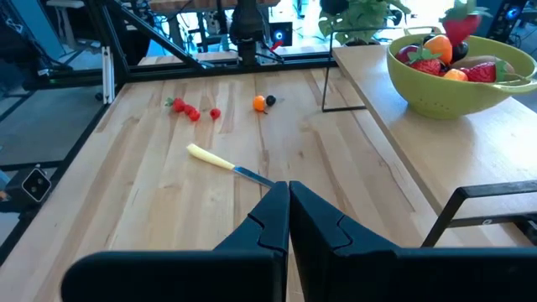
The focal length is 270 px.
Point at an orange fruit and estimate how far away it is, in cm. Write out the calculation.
Location: (439, 44)
Edges: (431, 38), (452, 55)
Size in pixels = √((452 - 431)² + (55 - 38)²) = 27 px
Actual size ≈ 3.1 cm
Distance = focal length × actual size / size in pixels = 270 × 3.1 / 27 = 31.0 cm
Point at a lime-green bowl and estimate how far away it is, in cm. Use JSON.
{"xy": [440, 97], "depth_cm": 29.2}
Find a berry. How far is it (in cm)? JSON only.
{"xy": [195, 114], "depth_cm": 61.3}
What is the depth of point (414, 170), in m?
0.284
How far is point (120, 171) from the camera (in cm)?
49.9
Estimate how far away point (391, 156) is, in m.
0.503
